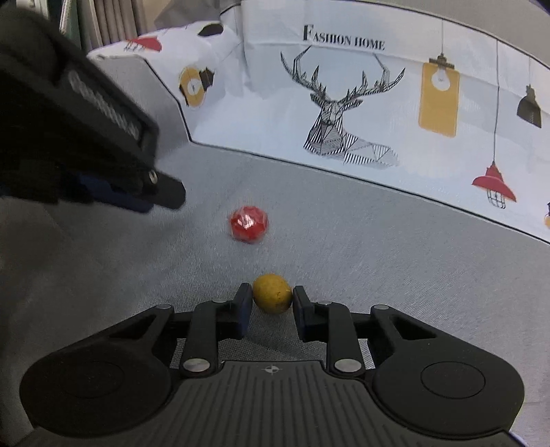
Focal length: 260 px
What depth does the camera see the grey sofa seat at <343, 240> at?
A) 10.4 centimetres
B) 21.9 centimetres
C) 46.2 centimetres
D) 97.6 centimetres
Answer:
B)
What's the z-distance of the deer-print cover at <343, 103> from the camera?
A) 32.9 centimetres
B) 15.9 centimetres
Answer:
A)
Distance from camera: which is greater, the yellow fruit at <271, 292> or the point at <254, 159>?
A) the yellow fruit at <271, 292>
B) the point at <254, 159>
Answer:
B)
Which of these two is further from the camera: the point at <86, 214>, the point at <438, 97>?
A) the point at <86, 214>
B) the point at <438, 97>
Answer:
B)
Is the point at <330, 421> further away from the camera than the point at <301, 261>?
A) Yes
B) No
Answer:
B)
Compute the depth of the point at <81, 272> in camera coordinates.
A) 19.5 centimetres
B) 13.4 centimetres
C) 9.3 centimetres
Answer:
A)
What distance separates the point at <242, 217> from the camera?
A) 20.8 centimetres
B) 10.5 centimetres
Answer:
A)
How far apart are the yellow fruit at <271, 292> and the grey sofa seat at <343, 240> in real space, point to point?
A) 6.0 centimetres
B) 10.4 centimetres
Answer:
B)
